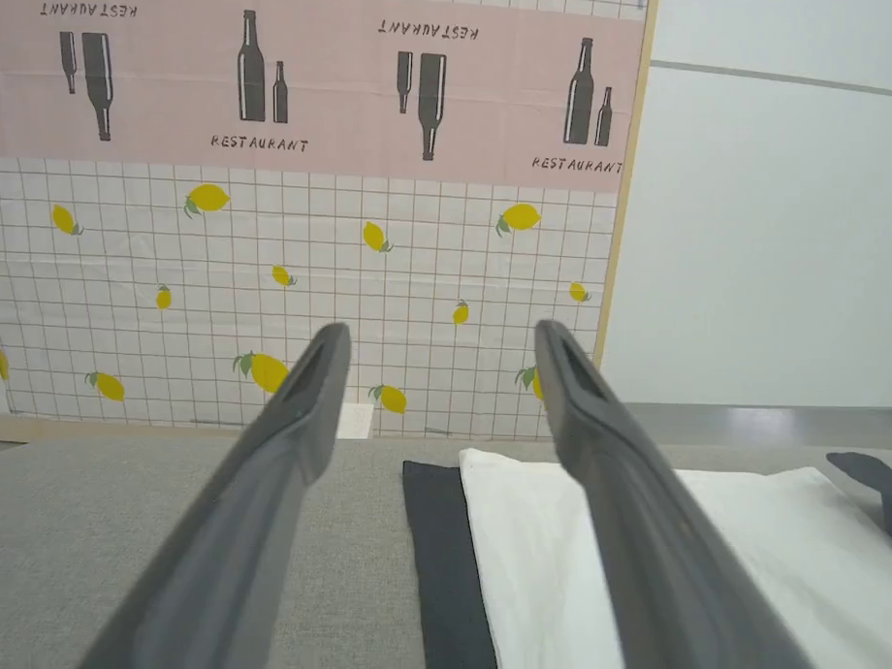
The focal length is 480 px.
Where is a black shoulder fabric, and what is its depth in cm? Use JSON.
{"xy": [451, 612], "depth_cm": 30.2}
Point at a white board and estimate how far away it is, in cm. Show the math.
Pixel: (830, 202)
Opposite edges: (801, 404), (848, 92)
Size in pixels = sqrt((848 - 801)^2 + (404 - 92)^2) = 316 px
Actual size: about 77.9 cm
Distance from the camera = focal length * actual size / size in pixels = 480 * 77.9 / 316 = 118.3 cm
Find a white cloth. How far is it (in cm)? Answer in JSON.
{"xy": [874, 614], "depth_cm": 30.4}
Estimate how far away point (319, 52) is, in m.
0.831
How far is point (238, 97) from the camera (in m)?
0.847
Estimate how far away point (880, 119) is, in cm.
105.0
